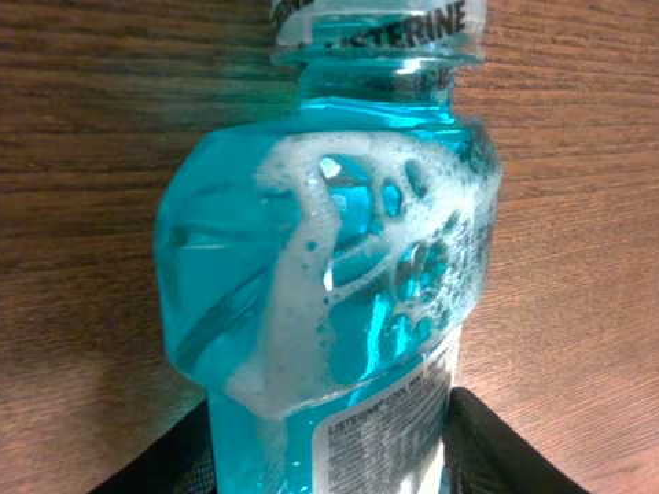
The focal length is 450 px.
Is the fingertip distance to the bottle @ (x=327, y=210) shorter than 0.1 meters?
Yes
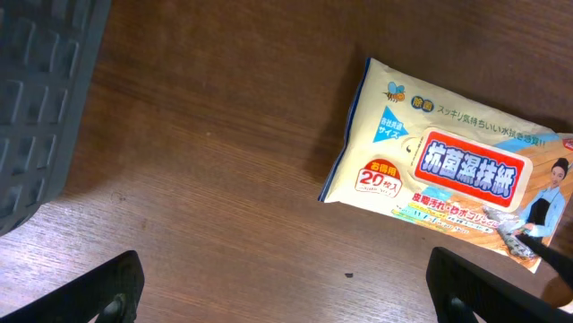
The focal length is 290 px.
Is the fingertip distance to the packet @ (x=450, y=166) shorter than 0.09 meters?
No
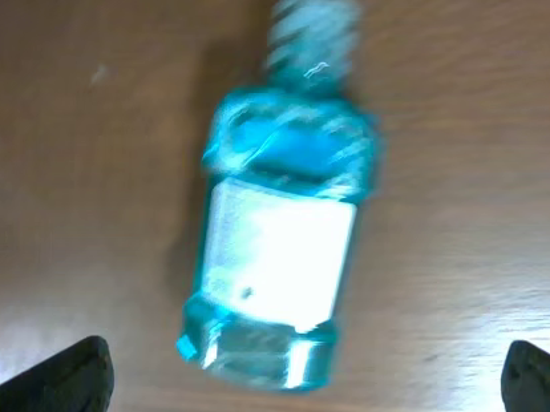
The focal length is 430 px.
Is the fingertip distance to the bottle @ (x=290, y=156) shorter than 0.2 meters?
Yes
